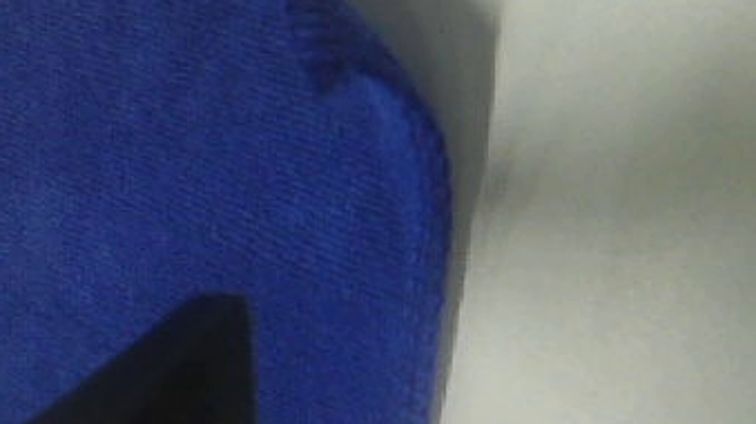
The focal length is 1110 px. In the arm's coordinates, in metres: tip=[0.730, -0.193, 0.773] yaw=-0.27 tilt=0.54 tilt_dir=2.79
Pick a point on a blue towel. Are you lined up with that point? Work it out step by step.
Blue towel: pixel (110, 110)
Spot straight below the gripper: (658, 263)
Error right in the picture ≈ -0.091 m
Error up in the picture ≈ 0.007 m
Picture right, in the arm's axes = (cos(yaw), sin(yaw)) = (cos(-0.27), sin(-0.27)) = (0.964, -0.267)
Picture up, in the arm's axes = (-sin(yaw), cos(yaw)) = (0.267, 0.964)
Move = error right · picture right + error up · picture up = -0.091 · (0.964, -0.267) + 0.007 · (0.267, 0.964) = (-0.086, 0.031) m
New position = tip + move = (0.730, -0.193) + (-0.086, 0.031) = (0.644, -0.162) m
Distance to move = √((-0.086)² + 0.031²) = 0.091 m
Lined up (within 0.02 m)? 0.091 ≥ 0.02, so no
